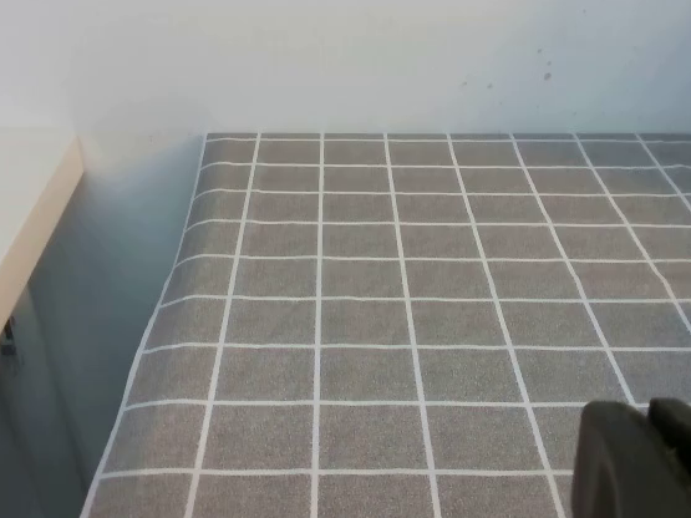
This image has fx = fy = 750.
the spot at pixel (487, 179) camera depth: 20.2 inches.
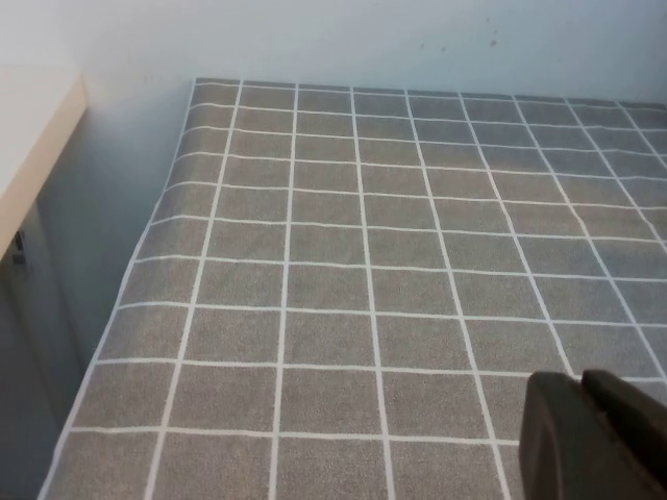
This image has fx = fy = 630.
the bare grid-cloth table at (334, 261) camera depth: 14.6 inches.
